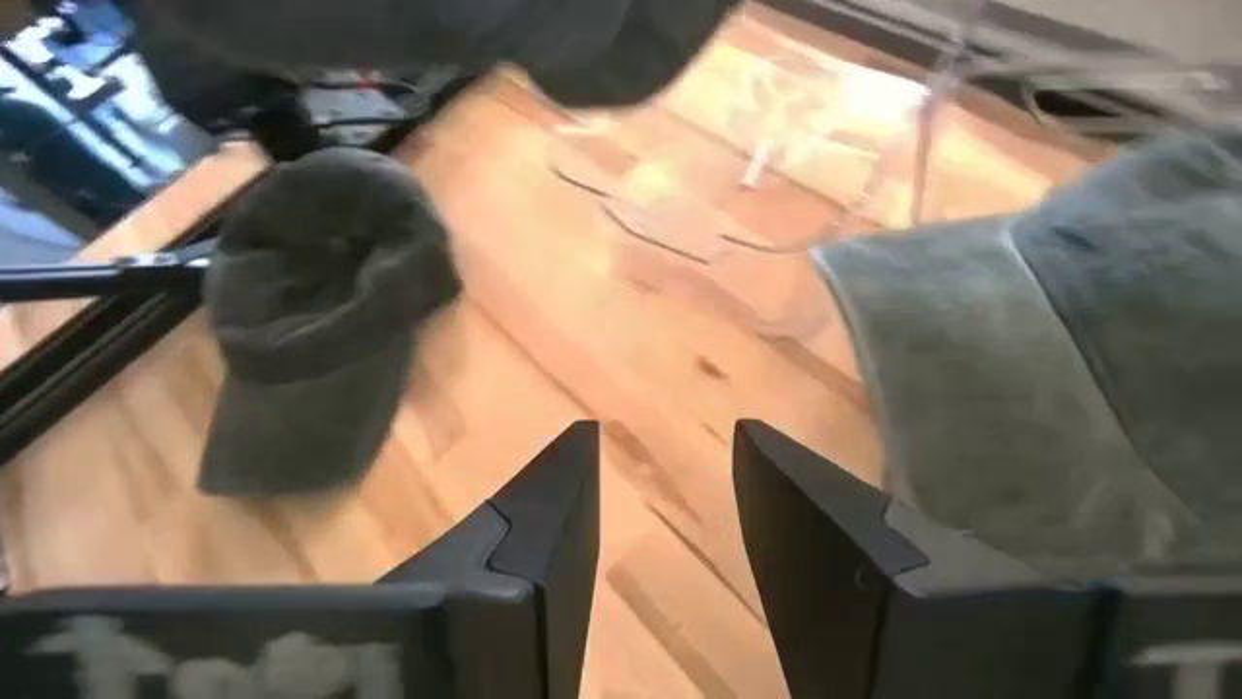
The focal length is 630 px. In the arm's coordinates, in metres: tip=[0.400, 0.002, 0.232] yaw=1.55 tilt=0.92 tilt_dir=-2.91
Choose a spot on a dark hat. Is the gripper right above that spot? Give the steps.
Dark hat: at (330, 274)
Going straight down, the gripper lands at: (794, 623)
Offset right in the image ~ -0.289 m
Offset up in the image ~ 0.235 m
Image right, in the arm's axes = (cos(yaw), sin(yaw)) = (cos(1.55), sin(1.55)) = (0.021, 1.000)
Image up, in the arm's axes = (-sin(yaw), cos(yaw)) = (-1.000, 0.021)
Move = offset right * image right + offset up * image up = -0.289 * (0.021, 1.000) + 0.235 * (-1.000, 0.021) = (-0.241, -0.284) m
New position = tip + move = (0.400, 0.002) + (-0.241, -0.284) = (0.159, -0.282) m
Distance to move = sqrt((-0.241)**2 + (-0.284)**2) = 0.372 m
Lined up (within 0.02 m)? 0.372 >= 0.02, so no
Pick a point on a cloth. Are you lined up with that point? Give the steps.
Cloth: at (1045, 321)
Going straight down, the gripper lands at: (794, 623)
Offset right in the image ~ 0.104 m
Offset up in the image ~ 0.076 m
Image right, in the arm's axes = (cos(yaw), sin(yaw)) = (cos(1.55), sin(1.55)) = (0.021, 1.000)
Image up, in the arm's axes = (-sin(yaw), cos(yaw)) = (-1.000, 0.021)
Move = offset right * image right + offset up * image up = 0.104 * (0.021, 1.000) + 0.076 * (-1.000, 0.021) = (-0.074, 0.106) m
New position = tip + move = (0.400, 0.002) + (-0.074, 0.106) = (0.326, 0.108) m
Distance to move = sqrt((-0.074)**2 + 0.106**2) = 0.129 m
Lined up (within 0.02 m)? 0.129 >= 0.02, so no
